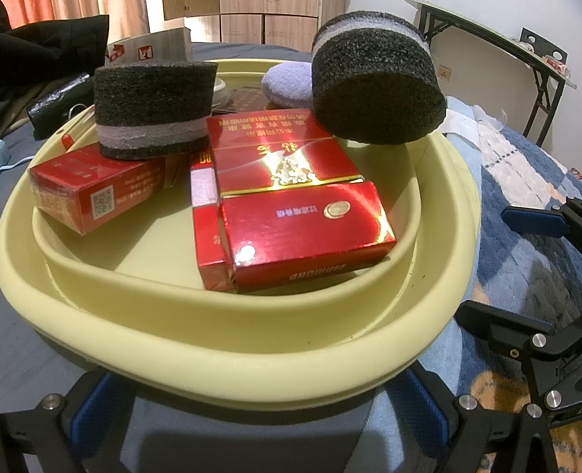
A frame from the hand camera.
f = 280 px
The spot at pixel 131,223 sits 5.3 in from the camera.
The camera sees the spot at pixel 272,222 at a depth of 3.5 in.
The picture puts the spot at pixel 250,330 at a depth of 3.4 in.
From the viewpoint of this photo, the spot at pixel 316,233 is 3.5 in away.
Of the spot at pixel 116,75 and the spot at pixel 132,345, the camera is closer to the spot at pixel 132,345.
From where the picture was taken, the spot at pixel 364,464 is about 3.0 in away.
